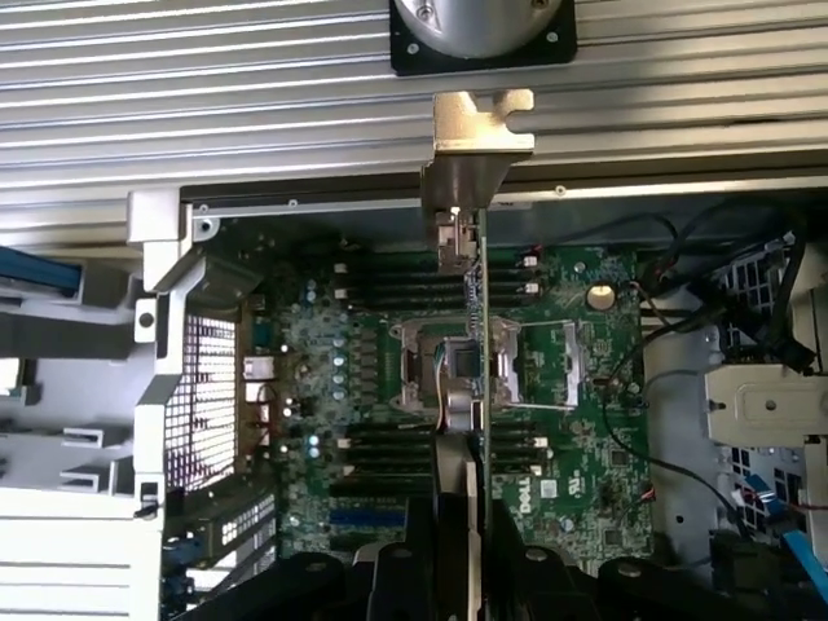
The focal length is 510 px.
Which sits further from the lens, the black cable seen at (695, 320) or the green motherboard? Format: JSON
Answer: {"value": "green motherboard"}
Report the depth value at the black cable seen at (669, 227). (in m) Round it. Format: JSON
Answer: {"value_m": 0.31}
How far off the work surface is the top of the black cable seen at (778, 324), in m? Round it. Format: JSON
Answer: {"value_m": 0.11}
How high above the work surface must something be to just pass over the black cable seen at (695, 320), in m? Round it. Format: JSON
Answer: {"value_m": 0.06}
